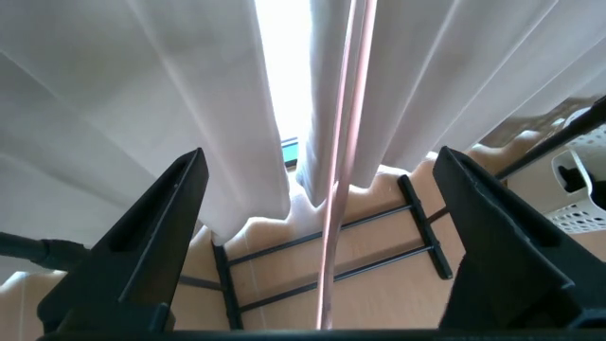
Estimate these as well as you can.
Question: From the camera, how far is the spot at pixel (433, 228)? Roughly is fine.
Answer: Maybe 117 cm.

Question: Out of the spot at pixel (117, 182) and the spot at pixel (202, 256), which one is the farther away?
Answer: The spot at pixel (202, 256).

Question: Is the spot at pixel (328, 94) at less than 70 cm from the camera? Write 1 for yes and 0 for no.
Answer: 1

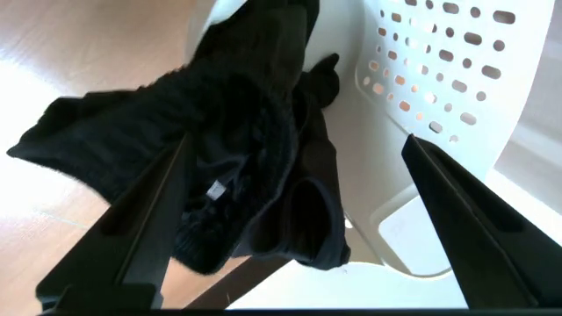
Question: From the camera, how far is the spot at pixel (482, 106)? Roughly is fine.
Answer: Maybe 38 cm.

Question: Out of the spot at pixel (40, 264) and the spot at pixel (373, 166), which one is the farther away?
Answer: The spot at pixel (40, 264).

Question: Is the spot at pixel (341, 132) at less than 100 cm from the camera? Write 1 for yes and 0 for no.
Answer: 1

